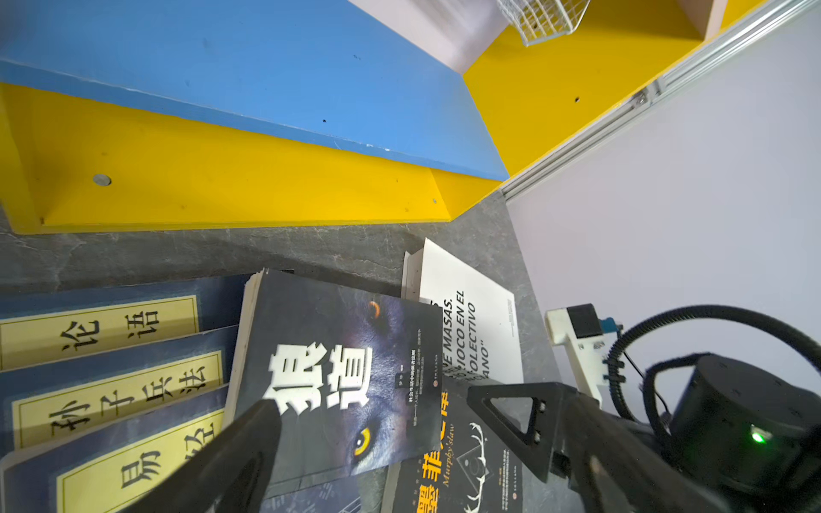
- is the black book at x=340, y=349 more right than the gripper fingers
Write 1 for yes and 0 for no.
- 0
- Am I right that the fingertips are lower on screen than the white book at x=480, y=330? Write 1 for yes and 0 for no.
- 1.
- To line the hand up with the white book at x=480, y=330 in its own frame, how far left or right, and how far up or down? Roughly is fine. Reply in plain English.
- It's 101mm right and 200mm down in the gripper's frame.
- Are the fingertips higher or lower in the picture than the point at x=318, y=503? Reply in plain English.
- In the picture, the fingertips appear higher than the point at x=318, y=503.
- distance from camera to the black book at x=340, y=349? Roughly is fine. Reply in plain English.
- About 253mm.
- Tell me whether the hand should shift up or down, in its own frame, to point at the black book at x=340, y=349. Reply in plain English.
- The gripper should go down.
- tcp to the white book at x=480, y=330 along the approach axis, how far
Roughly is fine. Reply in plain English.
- Still 273mm.
